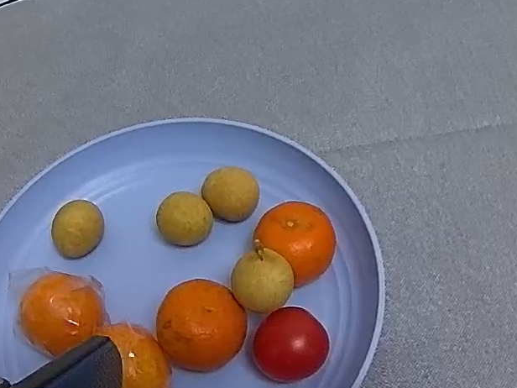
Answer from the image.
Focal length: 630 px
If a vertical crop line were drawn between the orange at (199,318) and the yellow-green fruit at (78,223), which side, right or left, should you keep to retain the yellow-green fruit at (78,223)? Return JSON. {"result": "left"}
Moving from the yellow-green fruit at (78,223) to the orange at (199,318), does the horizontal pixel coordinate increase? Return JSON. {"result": "yes"}
